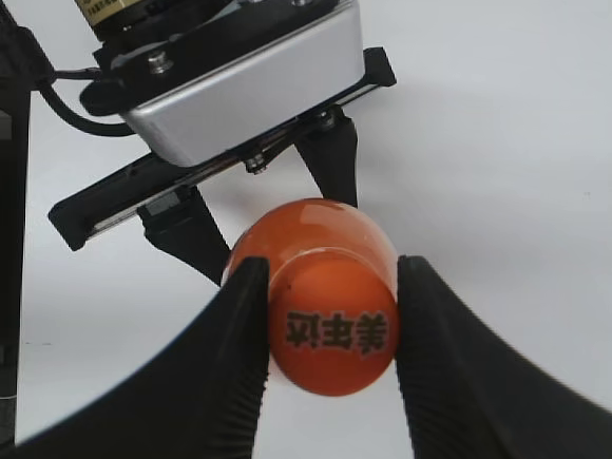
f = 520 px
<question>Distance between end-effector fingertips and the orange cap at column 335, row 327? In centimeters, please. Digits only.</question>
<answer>1.2</answer>
